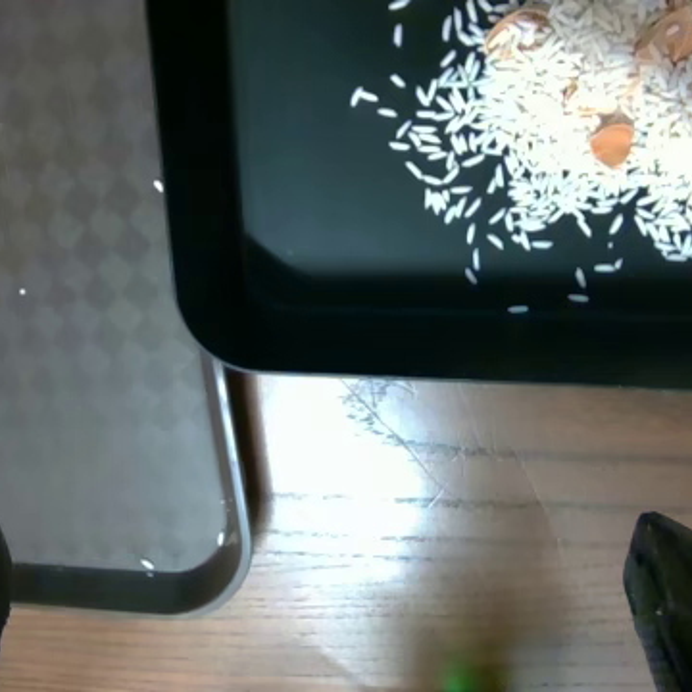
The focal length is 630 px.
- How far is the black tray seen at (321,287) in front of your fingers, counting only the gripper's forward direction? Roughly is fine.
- That'd be 0.14m.
